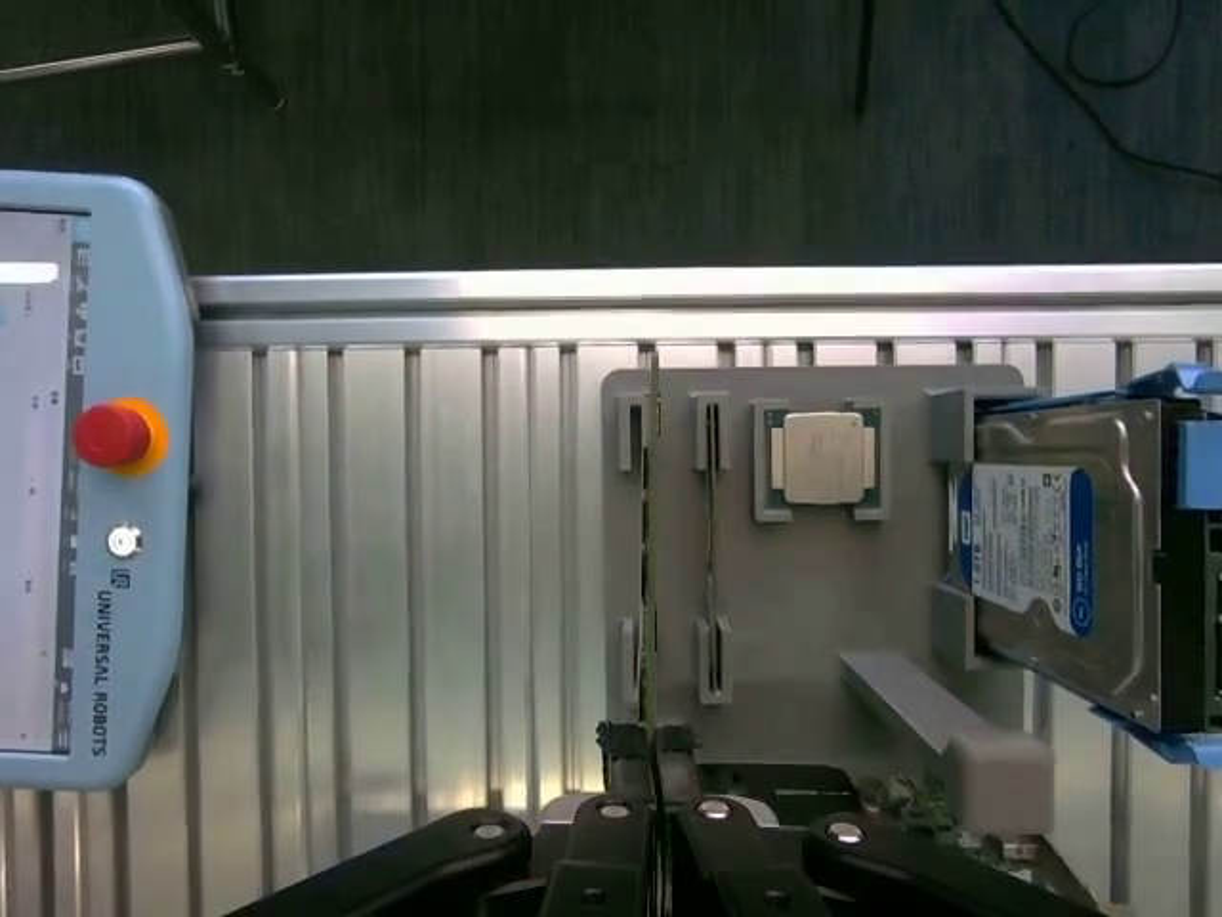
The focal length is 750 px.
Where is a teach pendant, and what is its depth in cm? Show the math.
Position in the image: (86, 478)
Edges: (97, 176), (97, 789)
Span in the image = 789 − 176 = 613 px
Actual span ≈ 29.3 cm
Distance = focal length × actual span / span in the image = 750 × 29.3 / 613 = 35.8 cm
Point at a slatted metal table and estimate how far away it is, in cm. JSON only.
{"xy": [422, 572], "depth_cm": 38.5}
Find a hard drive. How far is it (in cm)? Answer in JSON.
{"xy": [1051, 556], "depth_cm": 27.6}
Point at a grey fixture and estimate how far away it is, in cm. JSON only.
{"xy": [804, 612], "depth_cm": 37.2}
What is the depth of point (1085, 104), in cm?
121.6
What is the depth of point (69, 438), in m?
0.36
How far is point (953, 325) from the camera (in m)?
0.38
